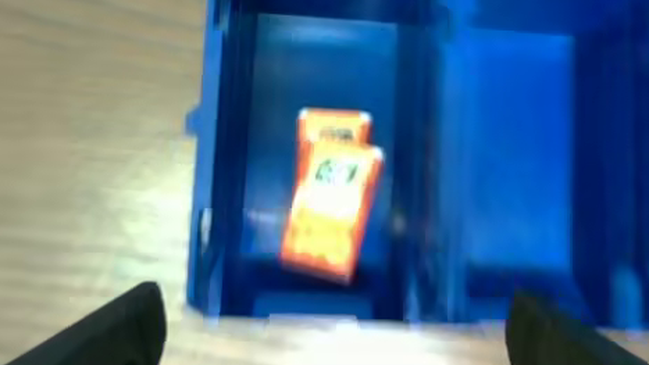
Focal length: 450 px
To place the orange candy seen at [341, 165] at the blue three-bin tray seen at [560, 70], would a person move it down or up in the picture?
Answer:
Up.
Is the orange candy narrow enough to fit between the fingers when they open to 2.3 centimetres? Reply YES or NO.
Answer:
NO.
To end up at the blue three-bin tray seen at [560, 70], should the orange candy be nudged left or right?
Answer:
Right.
